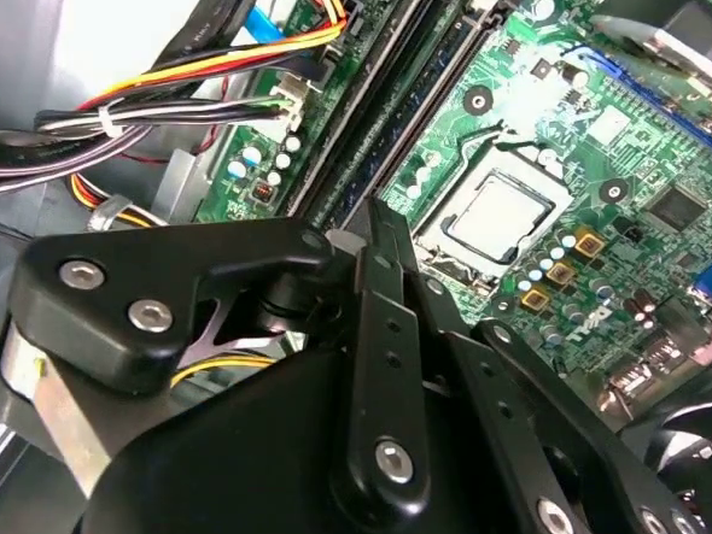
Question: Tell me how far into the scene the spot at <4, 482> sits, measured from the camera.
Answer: 20.0 centimetres

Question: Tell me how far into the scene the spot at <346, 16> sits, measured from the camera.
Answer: 15.7 centimetres

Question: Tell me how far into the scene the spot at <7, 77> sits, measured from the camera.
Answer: 20.9 centimetres

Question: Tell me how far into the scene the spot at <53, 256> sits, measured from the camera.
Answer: 7.4 centimetres

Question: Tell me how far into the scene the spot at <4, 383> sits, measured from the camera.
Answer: 7.9 centimetres

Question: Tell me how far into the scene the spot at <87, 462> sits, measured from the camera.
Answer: 6.7 centimetres

